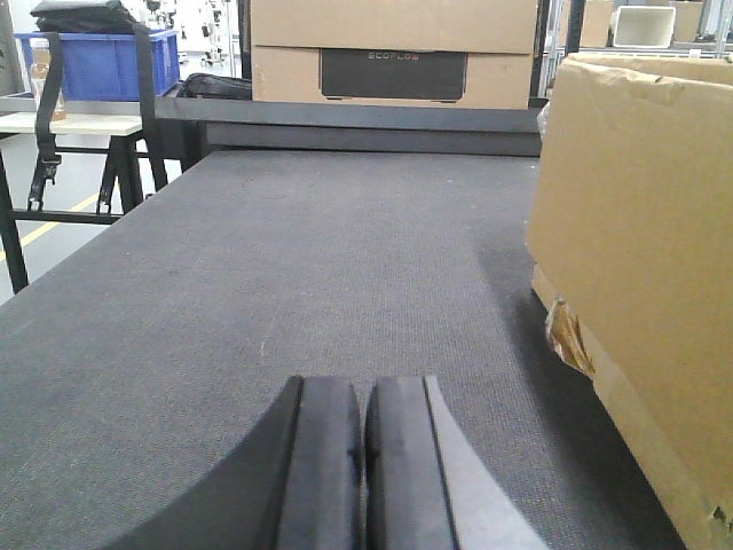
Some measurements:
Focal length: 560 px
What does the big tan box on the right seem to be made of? Cardboard
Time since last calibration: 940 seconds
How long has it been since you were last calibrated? 940 seconds
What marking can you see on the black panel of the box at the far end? It has the word "ECOFLOW" printed on it in light letters.
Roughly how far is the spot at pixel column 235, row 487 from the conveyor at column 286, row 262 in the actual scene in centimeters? 47.1 centimeters
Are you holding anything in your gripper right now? No, my gripper's fingers are together with nothing visible between them.
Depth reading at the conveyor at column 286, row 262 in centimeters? 54.1 centimeters
